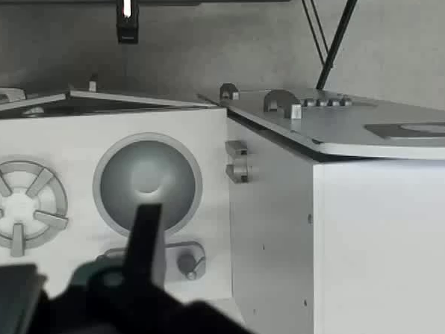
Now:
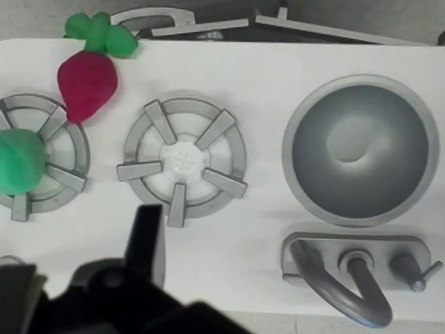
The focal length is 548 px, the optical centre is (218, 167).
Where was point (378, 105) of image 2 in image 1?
[158, 152]
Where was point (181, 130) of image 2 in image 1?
[15, 184]
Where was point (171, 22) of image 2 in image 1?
[6, 98]
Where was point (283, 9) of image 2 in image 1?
[92, 83]
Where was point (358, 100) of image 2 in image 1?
[144, 150]
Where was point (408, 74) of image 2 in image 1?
[175, 130]
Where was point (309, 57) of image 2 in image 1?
[104, 124]
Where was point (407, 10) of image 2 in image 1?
[209, 63]
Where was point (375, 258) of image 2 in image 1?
[168, 260]
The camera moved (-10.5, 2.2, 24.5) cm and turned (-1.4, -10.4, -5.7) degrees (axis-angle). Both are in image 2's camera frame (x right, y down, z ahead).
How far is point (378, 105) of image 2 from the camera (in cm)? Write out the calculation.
In image 1: (158, 152)
Lens distortion: small
With the camera's turn undone = (158, 152) rotated by (1.4, 10.4, 5.7) degrees = (260, 138)
Shift in x = 260 - 378 = -118 px
Pixels from centre = 260 - 218 = 42 px
Depth = (focal length · move right - pixels from centre · move ahead) / shift = (548 · (-10.5) - 42 · 24.5) / (-118) = (-5754 - 1029) / (-118) = -6783 / (-118) = 57.5 cm
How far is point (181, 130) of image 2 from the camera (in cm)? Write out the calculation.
In image 1: (15, 184)
Lens distortion: small
With the camera's turn undone = (15, 184) rotated by (1.4, 10.4, 5.7) degrees = (122, 156)
Shift in x = 122 - 181 = -59 px
Pixels from centre = 122 - 218 = -96 px
Depth = (focal length · move right - pixels from centre · move ahead) / shift = (548 · (-10.5) - (-96) · 24.5) / (-59) = (-5754 - (-2352)) / (-59) = -3402 / (-59) = 57.7 cm
